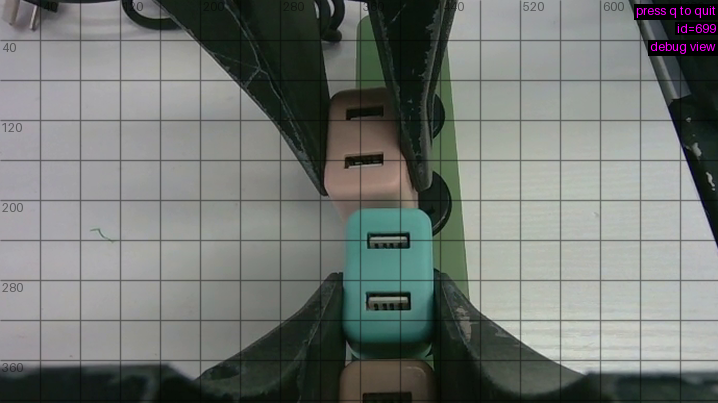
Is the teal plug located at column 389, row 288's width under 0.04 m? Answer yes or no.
yes

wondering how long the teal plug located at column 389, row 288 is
Probably 0.04 m.

